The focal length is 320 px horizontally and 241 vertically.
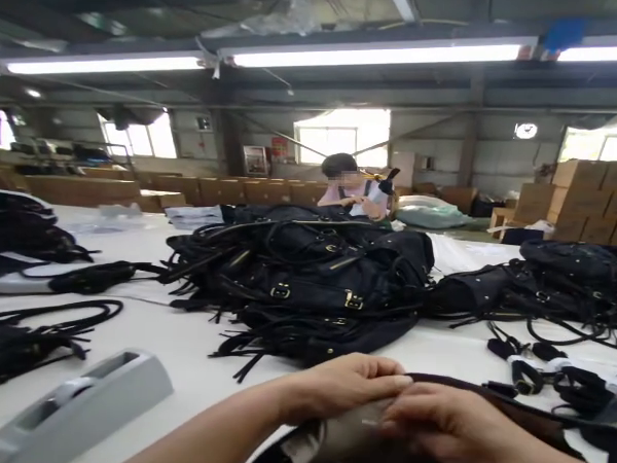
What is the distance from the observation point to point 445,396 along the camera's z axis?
206mm

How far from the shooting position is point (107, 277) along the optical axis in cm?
109.9

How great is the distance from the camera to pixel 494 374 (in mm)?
478

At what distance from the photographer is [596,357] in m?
0.504

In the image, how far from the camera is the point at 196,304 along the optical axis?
0.874 m

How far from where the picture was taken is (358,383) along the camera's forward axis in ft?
0.821

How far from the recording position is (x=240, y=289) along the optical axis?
2.453 feet

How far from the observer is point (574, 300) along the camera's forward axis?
2.283 feet
